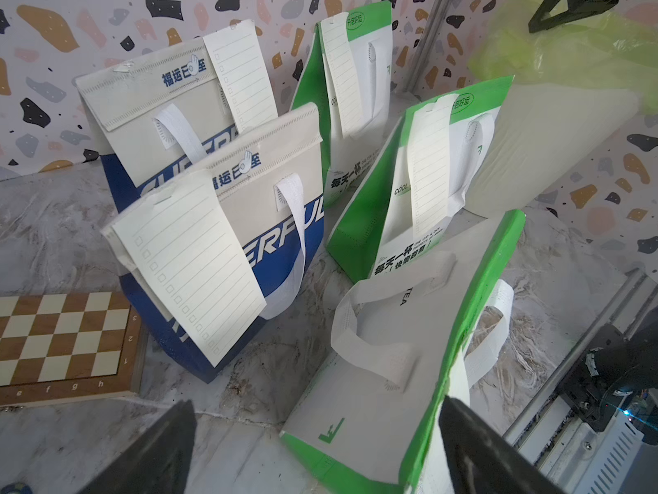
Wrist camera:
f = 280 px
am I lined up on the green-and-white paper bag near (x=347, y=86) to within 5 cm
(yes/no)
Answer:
no
